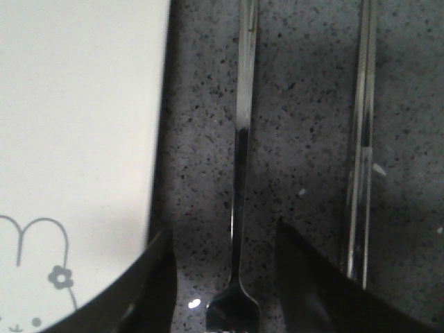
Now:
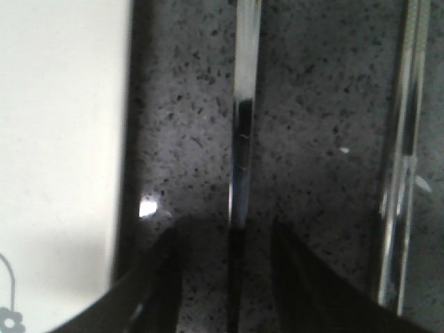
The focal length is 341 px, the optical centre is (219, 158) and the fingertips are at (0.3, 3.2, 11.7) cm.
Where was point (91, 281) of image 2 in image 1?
[127, 244]
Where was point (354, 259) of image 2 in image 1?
[328, 228]
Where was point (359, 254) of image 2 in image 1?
[333, 224]
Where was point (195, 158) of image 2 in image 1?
[208, 151]
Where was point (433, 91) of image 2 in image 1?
[383, 101]
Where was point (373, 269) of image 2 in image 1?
[344, 236]
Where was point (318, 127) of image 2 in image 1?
[298, 128]
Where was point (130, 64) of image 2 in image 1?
[162, 83]
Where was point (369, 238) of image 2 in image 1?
[340, 211]
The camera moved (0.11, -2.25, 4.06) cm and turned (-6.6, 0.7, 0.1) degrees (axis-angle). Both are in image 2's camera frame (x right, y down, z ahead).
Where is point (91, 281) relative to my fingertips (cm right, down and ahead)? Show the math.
Match in image 1: (127, 244)
Lens distortion: small
Without the rotation = (127, 244) rotated by (6.6, -0.7, -0.1) degrees = (125, 204)
Disparity in y = 204 − 281 = -77 px
Pixels from centre = 204 − 158 = 46 px
Depth = (focal length × move down − pixels from centre × move ahead) / disparity = (341 × (-2.25) − 46 × 4.06) / (-77) = (-767.25 − 186.76) / (-77) = -954.01 / (-77) = 12.4 cm
Right of the camera = (x − centre x) × depth / focal length = (91 − 219) × 12.4 / 341 = -4.7 cm
Down from the camera = (y − centre y) × depth / focal length = (281 − 158) × 12.4 / 341 = 4.5 cm
From the fingertips = (right, down, depth) − fingertips = (-4.7, 4.5, 12.4) − (0.3, 3.2, 11.7) = (-5.0, 1.3, 0.7) cm
If I closed now, would that point be between the fingertips? maybe
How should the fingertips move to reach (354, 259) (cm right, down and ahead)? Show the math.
Match in image 1: (328, 228)
Lens distortion: small
Without the rotation = (328, 228) rotated by (6.6, -0.7, -0.1) degrees = (322, 187)
Disparity in y = 187 − 259 = -72 px
Pixels from centre = 187 − 158 = 29 px
Depth = (focal length × move down − pixels from centre × move ahead) / disparity = (341 × (-2.25) − 29 × 4.06) / (-72) = (-767.25 − 117.74) / (-72) = -884.99 / (-72) = 12.3 cm
Right of the camera = (x − centre x) × depth / focal length = (354 − 219) × 12.3 / 341 = 4.9 cm
Down from the camera = (y − centre y) × depth / focal length = (259 − 158) × 12.3 / 341 = 3.6 cm
From the fingertips = (right, down, depth) − fingertips = (4.9, 3.6, 12.3) − (0.3, 3.2, 11.7) = (4.6, 0.4, 0.6) cm
If I closed now, would that point be between the fingertips? maybe
